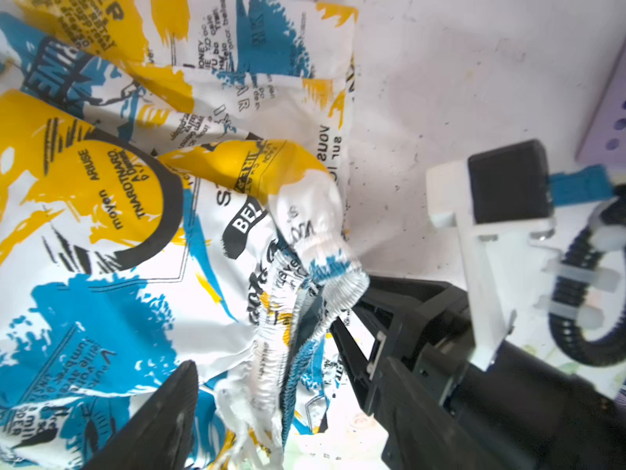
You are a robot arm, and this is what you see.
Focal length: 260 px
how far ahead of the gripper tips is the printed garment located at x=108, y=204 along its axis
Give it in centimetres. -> 5.2
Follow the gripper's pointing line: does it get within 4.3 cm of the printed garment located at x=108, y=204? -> No
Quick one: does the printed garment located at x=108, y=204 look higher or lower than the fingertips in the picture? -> Higher
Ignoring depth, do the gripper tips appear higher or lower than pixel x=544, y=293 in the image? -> Lower
